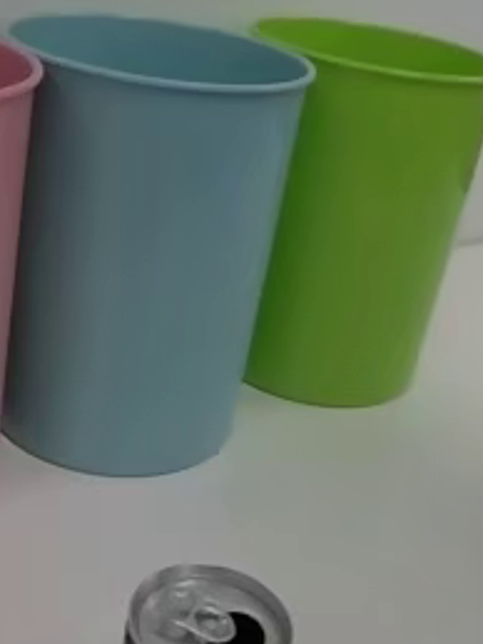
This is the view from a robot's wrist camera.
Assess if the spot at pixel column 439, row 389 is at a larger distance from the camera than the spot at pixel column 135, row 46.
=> Yes.
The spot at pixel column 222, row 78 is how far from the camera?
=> About 57.7 centimetres.
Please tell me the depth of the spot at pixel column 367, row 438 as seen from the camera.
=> About 62.0 centimetres.
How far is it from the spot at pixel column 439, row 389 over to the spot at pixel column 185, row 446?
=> About 22.4 centimetres.
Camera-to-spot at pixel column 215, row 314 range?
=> About 51.4 centimetres.
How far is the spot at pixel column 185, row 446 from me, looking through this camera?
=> About 54.9 centimetres.
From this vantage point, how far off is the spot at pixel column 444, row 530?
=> About 54.7 centimetres.
